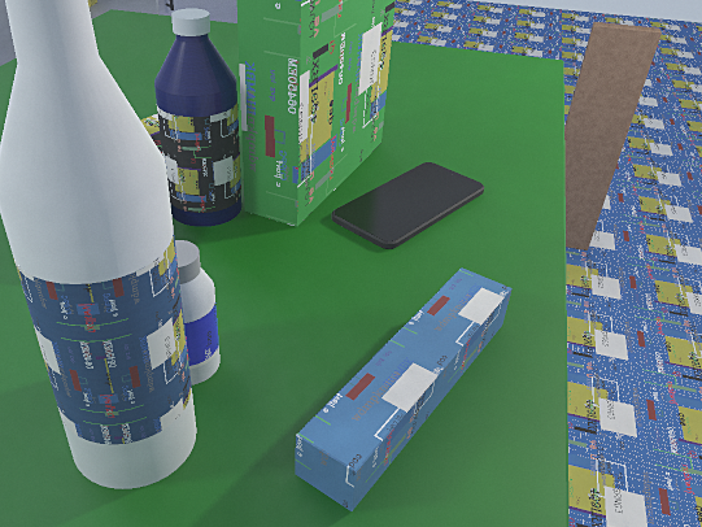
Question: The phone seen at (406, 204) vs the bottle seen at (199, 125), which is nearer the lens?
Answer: The closer one is the bottle.

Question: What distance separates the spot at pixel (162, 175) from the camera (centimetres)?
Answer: I'd estimate 29.4 cm.

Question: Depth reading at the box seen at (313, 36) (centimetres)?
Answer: Somewhere near 52.5 cm.

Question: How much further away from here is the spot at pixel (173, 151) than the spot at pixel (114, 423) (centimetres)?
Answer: About 22.0 cm further away.

